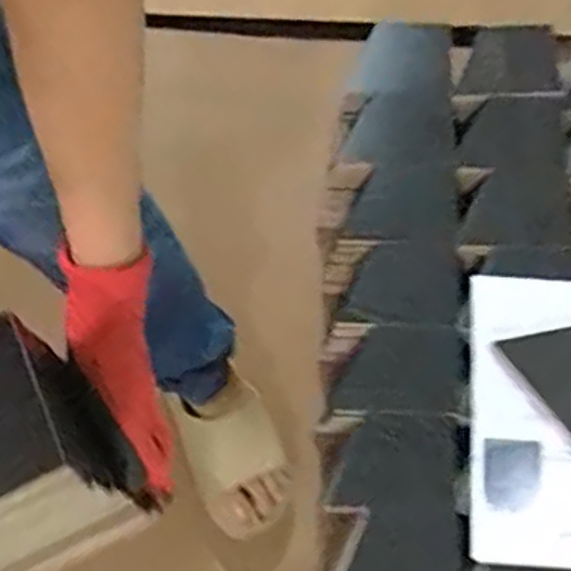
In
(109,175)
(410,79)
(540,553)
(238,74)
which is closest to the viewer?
(109,175)

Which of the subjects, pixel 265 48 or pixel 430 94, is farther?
pixel 265 48

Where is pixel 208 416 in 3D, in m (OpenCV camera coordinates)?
(-0.090, 0.154, 1.015)

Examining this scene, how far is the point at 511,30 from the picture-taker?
1.08 meters

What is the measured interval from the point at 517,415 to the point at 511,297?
13.0cm

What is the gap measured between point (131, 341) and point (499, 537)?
1.602ft

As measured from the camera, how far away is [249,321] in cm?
116.7

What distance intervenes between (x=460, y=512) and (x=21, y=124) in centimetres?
56.9

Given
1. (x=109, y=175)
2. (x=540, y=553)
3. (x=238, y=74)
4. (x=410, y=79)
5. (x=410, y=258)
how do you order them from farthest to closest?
(x=238, y=74) > (x=410, y=79) > (x=410, y=258) > (x=540, y=553) > (x=109, y=175)

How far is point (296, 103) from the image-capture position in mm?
1144

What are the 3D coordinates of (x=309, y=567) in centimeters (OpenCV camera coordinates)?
(3.0, 35.4, 108.8)

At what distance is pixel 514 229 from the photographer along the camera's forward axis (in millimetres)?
977

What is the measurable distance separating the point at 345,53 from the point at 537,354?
1.607 feet

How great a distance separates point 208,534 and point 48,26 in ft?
2.55

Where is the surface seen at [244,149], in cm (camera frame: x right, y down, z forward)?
(-5.5, -18.5, 117.0)

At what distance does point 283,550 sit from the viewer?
3.538 feet

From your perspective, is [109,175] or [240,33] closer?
[109,175]

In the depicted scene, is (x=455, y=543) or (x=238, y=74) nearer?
(x=455, y=543)

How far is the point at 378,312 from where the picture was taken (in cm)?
94.2

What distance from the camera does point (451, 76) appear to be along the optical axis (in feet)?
3.44

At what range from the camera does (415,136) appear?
1.03m

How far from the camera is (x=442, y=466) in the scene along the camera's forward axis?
2.929ft

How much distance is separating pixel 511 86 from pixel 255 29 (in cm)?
42.6
